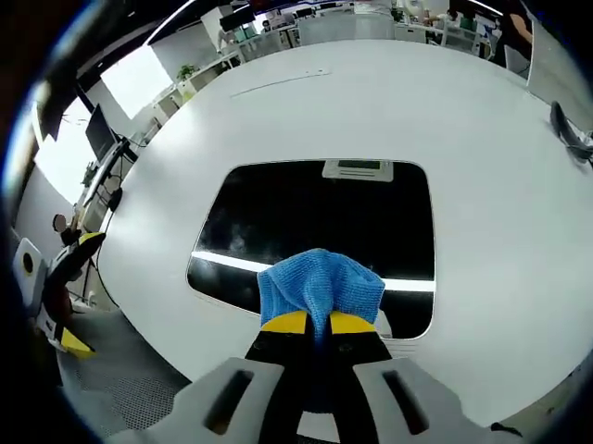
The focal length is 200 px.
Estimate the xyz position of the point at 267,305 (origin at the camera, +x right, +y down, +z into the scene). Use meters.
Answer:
(-0.024, 0.049, 0.111)

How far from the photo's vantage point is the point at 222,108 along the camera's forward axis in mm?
398

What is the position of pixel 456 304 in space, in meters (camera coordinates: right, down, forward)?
(0.110, 0.059, 0.103)

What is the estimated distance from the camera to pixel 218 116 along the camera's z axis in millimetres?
377

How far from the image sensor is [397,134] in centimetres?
19.6

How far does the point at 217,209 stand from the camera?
0.680 feet

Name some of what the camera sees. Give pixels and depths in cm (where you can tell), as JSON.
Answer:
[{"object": "white worktop", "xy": [482, 120]}, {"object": "mirror", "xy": [315, 217]}, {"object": "blue cloth", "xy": [320, 282], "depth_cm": 10.0}]

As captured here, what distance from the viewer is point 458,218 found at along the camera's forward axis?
0.131m

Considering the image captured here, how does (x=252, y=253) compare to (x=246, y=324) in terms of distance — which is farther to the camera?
(x=252, y=253)

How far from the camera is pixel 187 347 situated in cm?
14.0

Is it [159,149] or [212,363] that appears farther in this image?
[159,149]

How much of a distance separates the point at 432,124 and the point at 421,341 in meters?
0.249

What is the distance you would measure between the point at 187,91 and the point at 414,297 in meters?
4.342

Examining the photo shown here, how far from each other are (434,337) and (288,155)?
0.756 ft

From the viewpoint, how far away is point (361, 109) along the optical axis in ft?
0.779

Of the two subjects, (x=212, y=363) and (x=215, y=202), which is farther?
(x=215, y=202)

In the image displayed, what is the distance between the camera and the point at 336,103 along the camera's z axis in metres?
0.262

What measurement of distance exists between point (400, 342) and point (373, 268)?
0.193 ft
